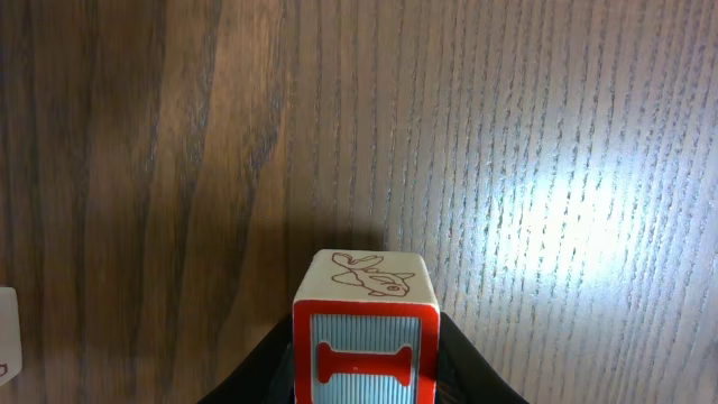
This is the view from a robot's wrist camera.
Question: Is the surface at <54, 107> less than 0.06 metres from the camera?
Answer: No.

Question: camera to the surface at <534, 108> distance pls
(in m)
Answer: 0.108 metres.

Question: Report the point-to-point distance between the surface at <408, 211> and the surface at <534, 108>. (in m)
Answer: 0.048 metres.

